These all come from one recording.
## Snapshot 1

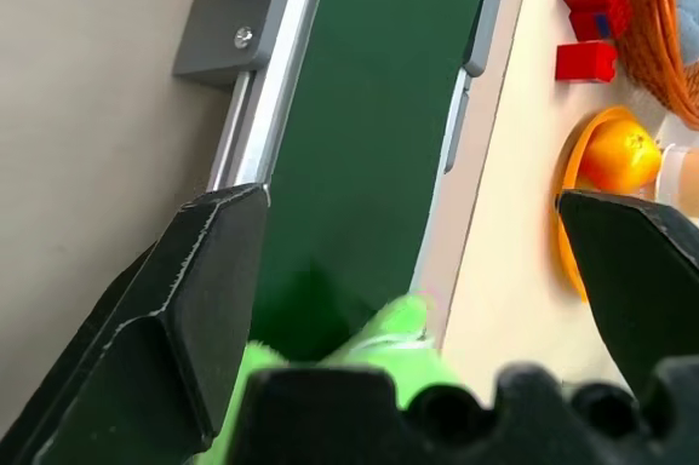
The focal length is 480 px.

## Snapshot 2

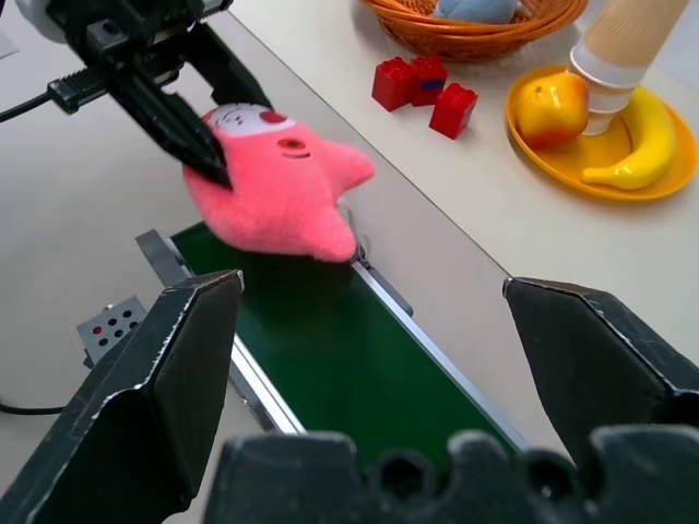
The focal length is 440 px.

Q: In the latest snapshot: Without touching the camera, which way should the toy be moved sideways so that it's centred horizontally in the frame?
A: left
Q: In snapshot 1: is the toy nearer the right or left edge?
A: right
